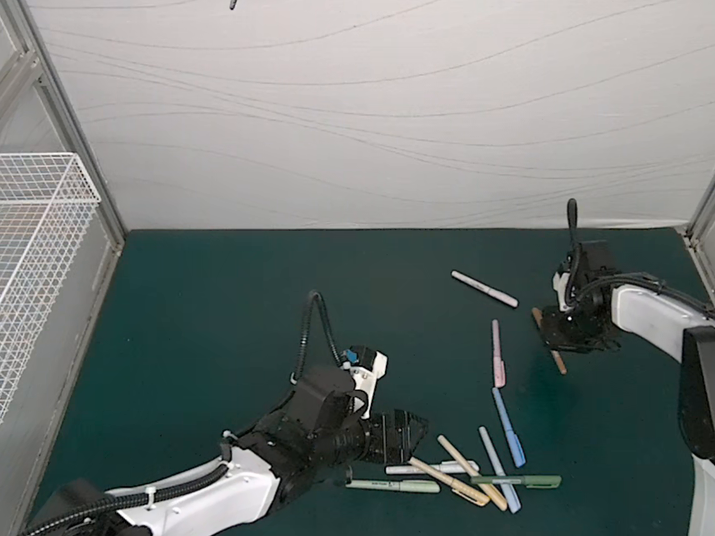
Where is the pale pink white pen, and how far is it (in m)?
(482, 288), 1.153 m
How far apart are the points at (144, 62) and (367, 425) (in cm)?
68.3
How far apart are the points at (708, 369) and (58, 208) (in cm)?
73.3
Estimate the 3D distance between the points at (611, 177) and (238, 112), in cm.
71.7
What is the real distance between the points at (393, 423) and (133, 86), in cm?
70.3
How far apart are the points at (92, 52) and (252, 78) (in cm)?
24.9
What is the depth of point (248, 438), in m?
0.659
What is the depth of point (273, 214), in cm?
123.7
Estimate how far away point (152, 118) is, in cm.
104.8
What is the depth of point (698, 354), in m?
0.580
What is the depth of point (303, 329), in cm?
68.2
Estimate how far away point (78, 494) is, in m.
0.467
